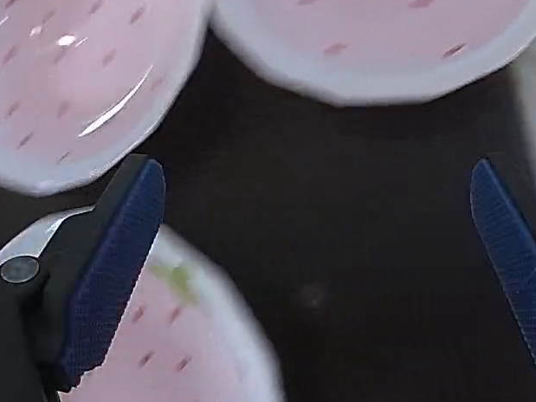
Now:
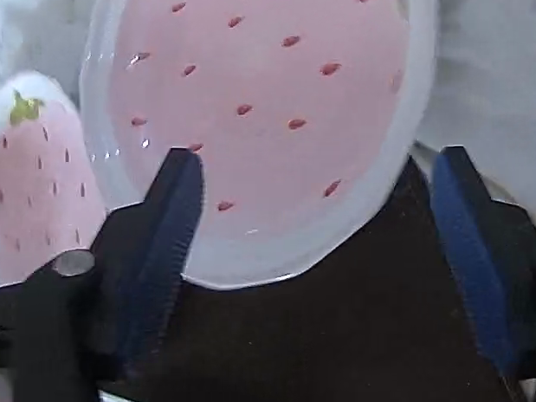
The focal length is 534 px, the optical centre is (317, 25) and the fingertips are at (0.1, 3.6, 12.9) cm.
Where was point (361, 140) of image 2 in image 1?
[482, 26]
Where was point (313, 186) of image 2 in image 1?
[432, 47]
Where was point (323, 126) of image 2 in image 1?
[446, 10]
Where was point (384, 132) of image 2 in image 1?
[509, 23]
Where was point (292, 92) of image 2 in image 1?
out of view
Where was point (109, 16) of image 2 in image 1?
out of view
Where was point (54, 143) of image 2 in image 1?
out of view
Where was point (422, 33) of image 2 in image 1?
out of view
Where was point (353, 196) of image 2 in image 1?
[469, 60]
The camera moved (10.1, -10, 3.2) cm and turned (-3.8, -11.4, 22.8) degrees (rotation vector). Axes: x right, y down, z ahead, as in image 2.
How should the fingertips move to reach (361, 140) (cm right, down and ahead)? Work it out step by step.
In image 1: (482, 26)
Lens distortion: small
With the camera's turn undone = (482, 26) rotated by (3.8, 11.4, -22.8) degrees = (585, -102)
Disparity in y = -102 - 140 = -242 px
Pixels from centre = -102 - 25 = -127 px
Depth = (focal length * move down - pixels from centre * move ahead) / disparity = (534 * (-10) - (-127) * 3.2) / (-242) = (-5340 - (-406.4)) / (-242) = -4933.6 / (-242) = 20.4 cm
Right of the camera = (x - centre x) * depth / focal length = (361 - 317) * 20.4 / 534 = 1.7 cm
Down from the camera = (y - centre y) * depth / focal length = (140 - 25) * 20.4 / 534 = 4.4 cm
Offset = (right, down, depth) - fingertips = (1.7, 4.4, 20.4) - (0.1, 3.6, 12.9) = (1.6, 0.8, 7.5) cm
If I closed now, would that point be between the fingertips? no
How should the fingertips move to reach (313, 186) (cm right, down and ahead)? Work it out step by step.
In image 1: (432, 47)
Lens distortion: small
With the camera's turn undone = (432, 47) rotated by (3.8, 11.4, -22.8) degrees = (540, -59)
Disparity in y = -59 - 186 = -245 px
Pixels from centre = -59 - 25 = -84 px
Depth = (focal length * move down - pixels from centre * move ahead) / disparity = (534 * (-10) - (-84) * 3.2) / (-245) = (-5340 - (-268.8)) / (-245) = -5071.2 / (-245) = 20.7 cm
Right of the camera ≈ -0.1 cm
Down from the camera ≈ 6.5 cm
Offset = (right, down, depth) - fingertips = (-0.1, 6.5, 20.7) - (0.1, 3.6, 12.9) = (-0.2, 2.9, 7.8) cm
If I closed now, would that point be between the fingertips? no
